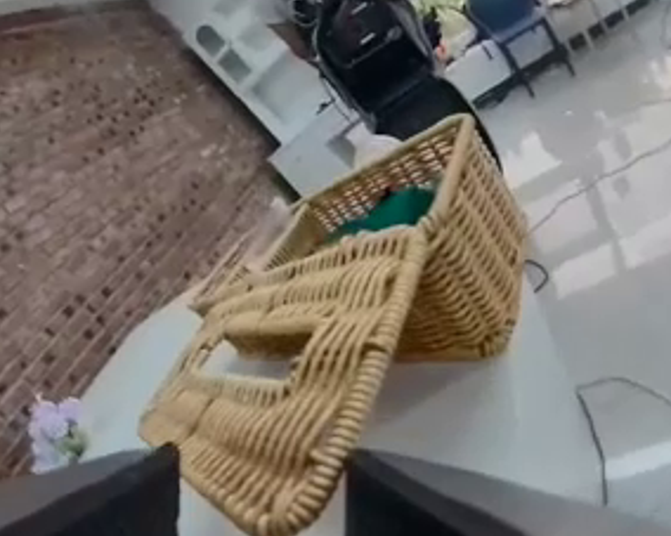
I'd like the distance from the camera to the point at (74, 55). About 1.58 m
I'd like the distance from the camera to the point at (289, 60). About 2.49 m
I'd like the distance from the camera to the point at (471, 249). About 0.18 m
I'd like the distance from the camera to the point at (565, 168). About 1.48 m
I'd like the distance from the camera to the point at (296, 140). About 2.40 m
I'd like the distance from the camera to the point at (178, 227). About 1.77 m
